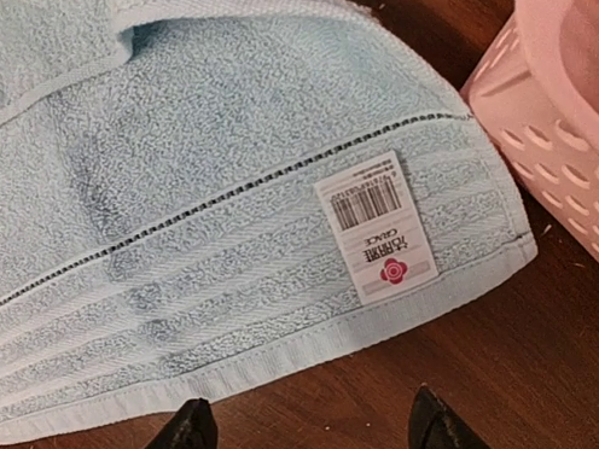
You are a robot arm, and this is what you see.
Q1. The small white tag at x=368, y=204 less wide than 47 mm?
A1. yes

Q2. Whats the length of the small white tag at x=368, y=204
Tell me briefly.
A2. Approximately 49 mm.

Q3. ok so the pink basket and the towel at x=140, y=92, which one is further away from the camera in this shot
Tell me briefly.
A3. The towel, by depth.

